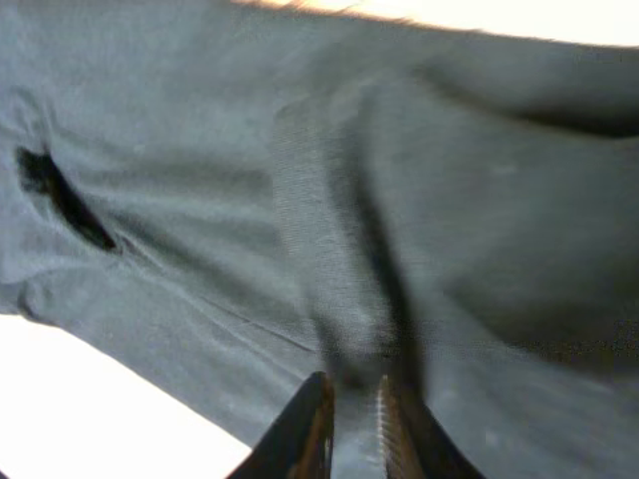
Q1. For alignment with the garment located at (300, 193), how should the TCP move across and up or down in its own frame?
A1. Left: 19mm, up: 23mm

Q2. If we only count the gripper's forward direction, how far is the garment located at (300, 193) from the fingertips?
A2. 69mm

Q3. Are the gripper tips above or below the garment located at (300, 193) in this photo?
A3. Below

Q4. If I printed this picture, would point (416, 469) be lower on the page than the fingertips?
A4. Yes

